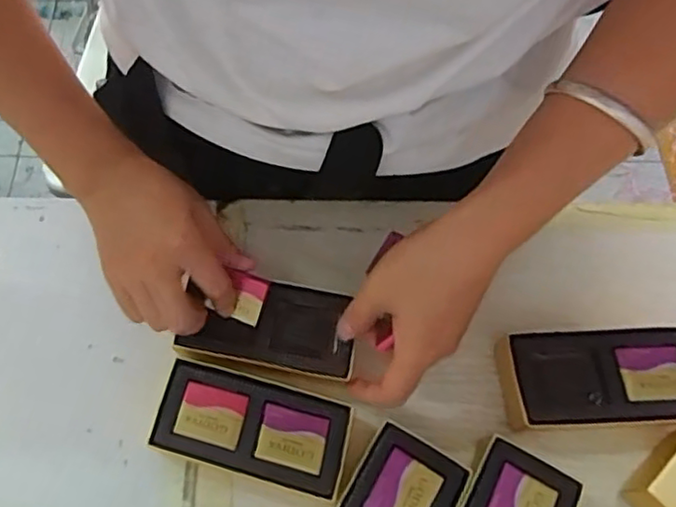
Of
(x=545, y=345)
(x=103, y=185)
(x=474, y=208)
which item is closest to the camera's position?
(x=474, y=208)

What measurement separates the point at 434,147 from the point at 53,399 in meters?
0.29

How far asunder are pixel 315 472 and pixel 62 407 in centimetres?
17.2

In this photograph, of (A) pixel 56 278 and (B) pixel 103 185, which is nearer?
(B) pixel 103 185

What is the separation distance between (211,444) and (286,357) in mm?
68

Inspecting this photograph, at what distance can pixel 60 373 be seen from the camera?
411 mm

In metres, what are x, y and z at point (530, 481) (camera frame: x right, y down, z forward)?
(0.106, 0.127, 0.380)

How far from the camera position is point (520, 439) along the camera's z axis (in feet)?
1.39

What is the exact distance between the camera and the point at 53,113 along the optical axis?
1.109ft

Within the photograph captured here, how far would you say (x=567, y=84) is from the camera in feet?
1.06

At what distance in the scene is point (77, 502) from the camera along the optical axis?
384mm

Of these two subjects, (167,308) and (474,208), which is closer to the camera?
(474,208)

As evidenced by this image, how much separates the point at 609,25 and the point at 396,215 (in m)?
0.20

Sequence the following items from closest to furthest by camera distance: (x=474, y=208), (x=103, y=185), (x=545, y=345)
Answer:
(x=474, y=208), (x=103, y=185), (x=545, y=345)

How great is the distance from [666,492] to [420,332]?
0.17 meters

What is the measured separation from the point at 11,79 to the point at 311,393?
25.5 cm

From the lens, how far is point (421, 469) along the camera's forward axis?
0.38 meters

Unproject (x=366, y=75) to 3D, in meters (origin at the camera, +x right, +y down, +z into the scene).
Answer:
(0.013, -0.084, 0.291)

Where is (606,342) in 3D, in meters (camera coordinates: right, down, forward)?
(0.163, 0.053, 0.413)

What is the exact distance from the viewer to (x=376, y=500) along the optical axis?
37.1cm

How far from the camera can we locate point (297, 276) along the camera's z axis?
455 mm

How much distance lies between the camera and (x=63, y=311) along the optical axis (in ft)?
1.40
